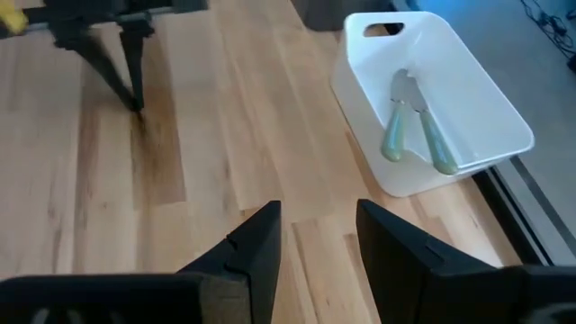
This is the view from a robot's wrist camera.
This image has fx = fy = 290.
### When the handle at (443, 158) is dragged toward the photo's centre, which side of it trails, right or left?
right

### Quick one, camera's view: which side of the handle is farther from the gripper, left or right?
right

